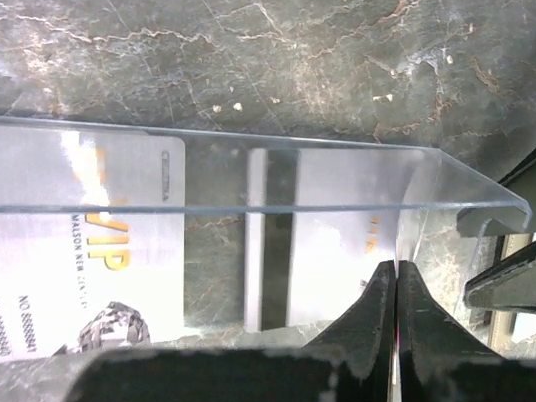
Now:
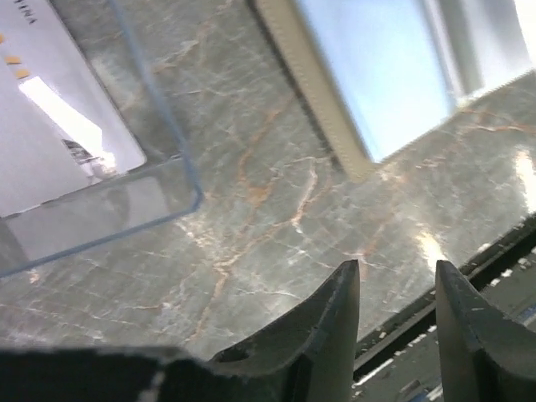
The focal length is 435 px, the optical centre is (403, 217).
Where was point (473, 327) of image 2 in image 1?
on the gripper
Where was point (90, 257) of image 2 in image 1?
hidden
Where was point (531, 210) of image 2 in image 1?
out of view
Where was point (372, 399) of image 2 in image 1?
out of view
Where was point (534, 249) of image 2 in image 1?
out of view
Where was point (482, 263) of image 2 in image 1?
out of view
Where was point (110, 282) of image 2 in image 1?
hidden
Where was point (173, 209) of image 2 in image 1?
hidden
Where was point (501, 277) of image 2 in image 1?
out of view
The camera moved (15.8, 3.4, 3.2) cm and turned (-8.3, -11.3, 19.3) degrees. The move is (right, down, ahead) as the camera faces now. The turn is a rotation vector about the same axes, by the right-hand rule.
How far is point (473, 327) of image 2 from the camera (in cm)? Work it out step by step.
Same point in image 1: it moves with the camera, so can't triangulate
Depth ≈ 8.8 cm
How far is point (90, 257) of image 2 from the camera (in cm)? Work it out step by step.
Same point in image 1: hidden, so can't triangulate
Depth ≈ 20.7 cm
